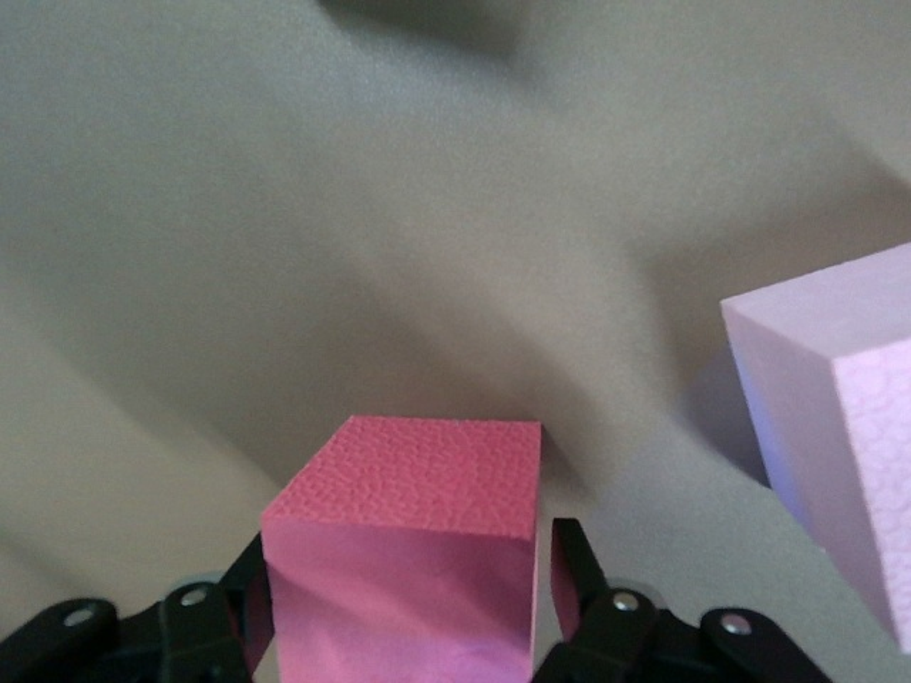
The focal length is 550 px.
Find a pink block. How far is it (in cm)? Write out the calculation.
Position in the image: (400, 537)
Endpoints: (264, 549), (534, 549)
Apparent size = 534 - 264 = 270 px
Real size ≈ 6.0 cm
Distance = focal length × real size / apparent size = 550 × 6.0 / 270 = 12.2 cm
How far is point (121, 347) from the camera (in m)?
0.19
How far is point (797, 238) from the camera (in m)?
0.14
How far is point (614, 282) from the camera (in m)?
0.15
